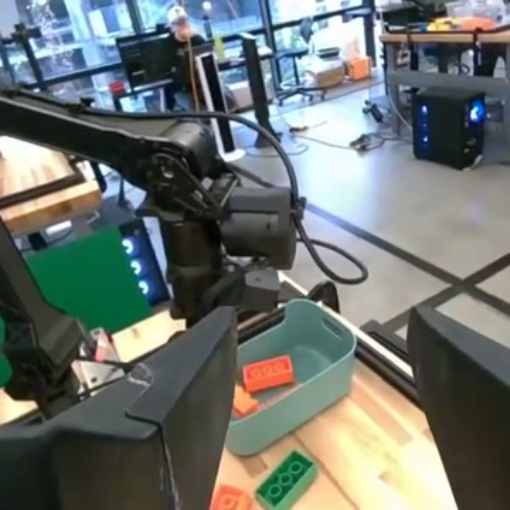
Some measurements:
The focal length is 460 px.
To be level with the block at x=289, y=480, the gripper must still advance 27.1 centimeters.
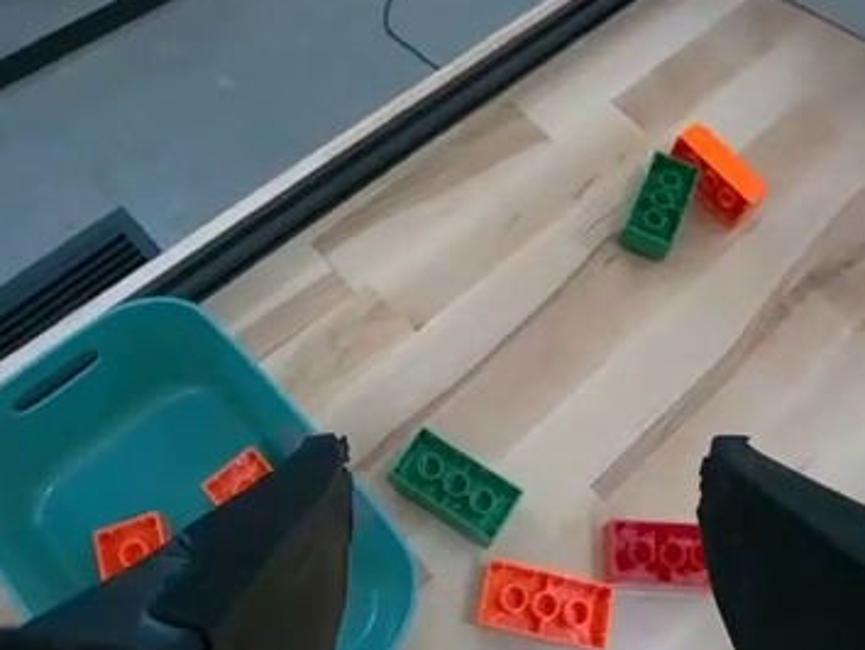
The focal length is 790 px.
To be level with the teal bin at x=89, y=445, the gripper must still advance 27.4 centimeters.
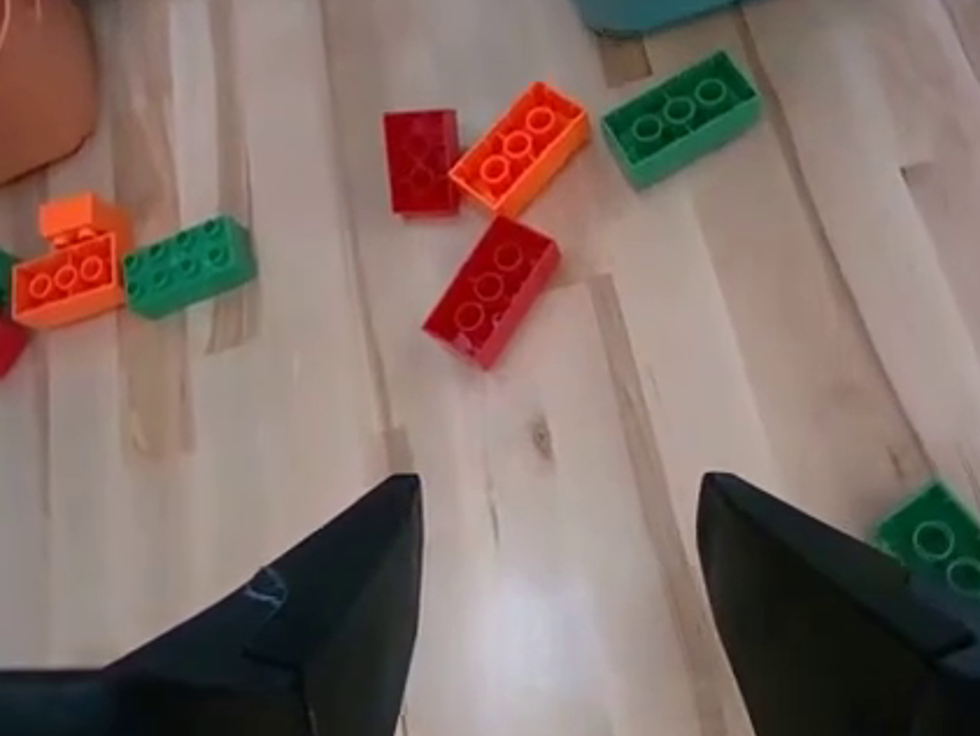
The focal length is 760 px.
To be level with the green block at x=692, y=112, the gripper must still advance 26.2 centimeters.
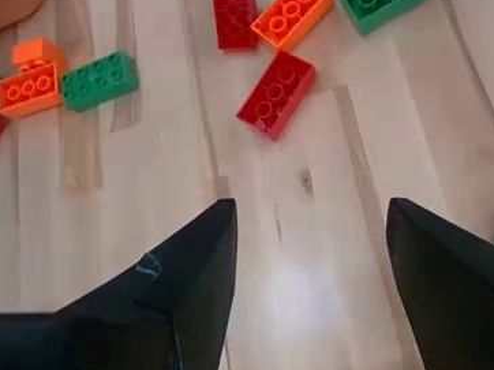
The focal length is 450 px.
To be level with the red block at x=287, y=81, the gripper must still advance 24.0 centimeters.
